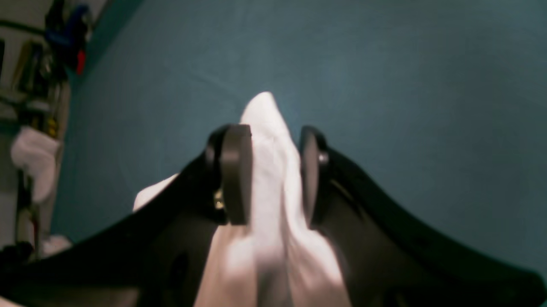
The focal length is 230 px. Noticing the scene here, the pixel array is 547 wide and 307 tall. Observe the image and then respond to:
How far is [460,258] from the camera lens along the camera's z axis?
49mm

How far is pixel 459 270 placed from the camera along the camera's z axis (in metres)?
0.04

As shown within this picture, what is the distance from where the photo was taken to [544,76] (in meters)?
0.07

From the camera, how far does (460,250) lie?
5.1 centimetres

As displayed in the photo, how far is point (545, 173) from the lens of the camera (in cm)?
7.0
